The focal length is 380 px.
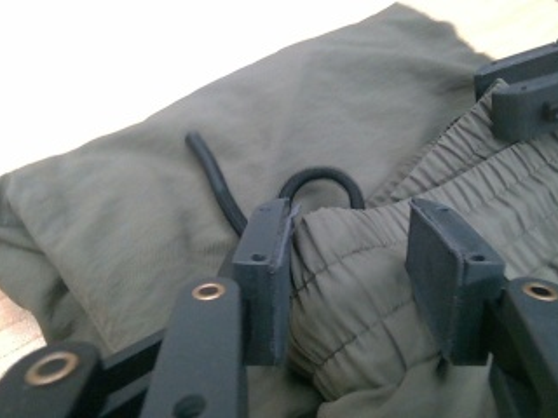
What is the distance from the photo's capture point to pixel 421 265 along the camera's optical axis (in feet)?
0.30

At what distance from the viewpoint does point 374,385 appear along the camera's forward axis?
0.09 metres

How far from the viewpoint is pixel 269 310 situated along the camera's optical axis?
77 mm

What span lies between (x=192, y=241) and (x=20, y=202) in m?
0.06

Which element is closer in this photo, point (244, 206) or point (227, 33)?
point (244, 206)

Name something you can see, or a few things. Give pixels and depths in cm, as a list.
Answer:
- black drawcord [218,187]: 15.0 cm

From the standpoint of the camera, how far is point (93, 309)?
0.360ft

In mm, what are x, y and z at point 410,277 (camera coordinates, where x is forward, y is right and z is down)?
(100, 36, 19)

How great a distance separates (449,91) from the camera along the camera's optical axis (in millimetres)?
204

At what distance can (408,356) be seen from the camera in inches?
3.63

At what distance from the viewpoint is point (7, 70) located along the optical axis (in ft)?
0.67

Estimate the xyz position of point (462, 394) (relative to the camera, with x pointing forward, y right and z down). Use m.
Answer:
(0.088, 0.045, 0.045)

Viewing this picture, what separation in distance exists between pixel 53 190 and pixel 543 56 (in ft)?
0.70

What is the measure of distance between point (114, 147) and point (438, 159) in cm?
14.0

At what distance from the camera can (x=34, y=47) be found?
0.712ft

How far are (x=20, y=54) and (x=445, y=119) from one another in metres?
0.23

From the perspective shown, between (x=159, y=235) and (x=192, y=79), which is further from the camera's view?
(x=192, y=79)

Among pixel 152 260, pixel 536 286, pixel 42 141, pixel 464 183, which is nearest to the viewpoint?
pixel 536 286
